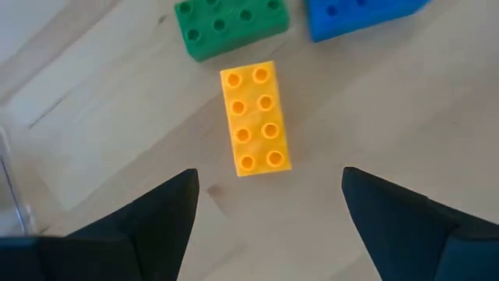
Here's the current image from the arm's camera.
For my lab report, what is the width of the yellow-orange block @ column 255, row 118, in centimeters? Around 3.2 centimeters, I'd say.
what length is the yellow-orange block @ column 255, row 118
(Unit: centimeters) It comes to about 6.2 centimeters.
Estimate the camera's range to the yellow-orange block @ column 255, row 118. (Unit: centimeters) That's 14.6 centimeters.
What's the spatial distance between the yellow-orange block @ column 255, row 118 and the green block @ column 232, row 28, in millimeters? 56 millimeters or so.
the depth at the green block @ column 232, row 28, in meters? About 0.151 meters from the camera.
